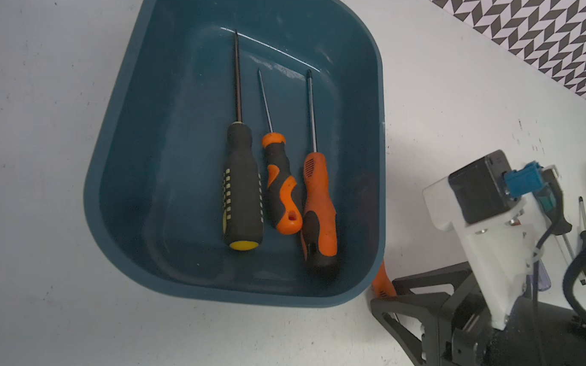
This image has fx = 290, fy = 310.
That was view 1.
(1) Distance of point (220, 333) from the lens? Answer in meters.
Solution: 0.202 m
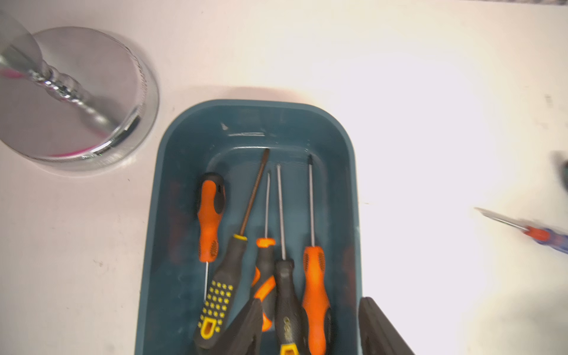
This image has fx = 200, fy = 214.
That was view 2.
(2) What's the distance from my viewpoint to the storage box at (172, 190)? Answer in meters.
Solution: 0.173 m
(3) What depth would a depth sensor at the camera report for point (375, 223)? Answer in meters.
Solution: 0.238 m
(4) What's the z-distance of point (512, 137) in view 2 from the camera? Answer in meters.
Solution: 0.277 m
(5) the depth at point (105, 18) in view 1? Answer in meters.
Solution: 0.271 m
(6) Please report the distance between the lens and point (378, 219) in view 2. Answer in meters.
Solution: 0.240 m
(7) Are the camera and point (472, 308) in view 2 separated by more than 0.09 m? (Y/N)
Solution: Y
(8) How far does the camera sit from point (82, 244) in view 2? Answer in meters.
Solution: 0.205 m
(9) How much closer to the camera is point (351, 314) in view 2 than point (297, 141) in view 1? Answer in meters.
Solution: 0.112 m
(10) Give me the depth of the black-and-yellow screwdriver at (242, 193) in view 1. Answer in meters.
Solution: 0.216 m
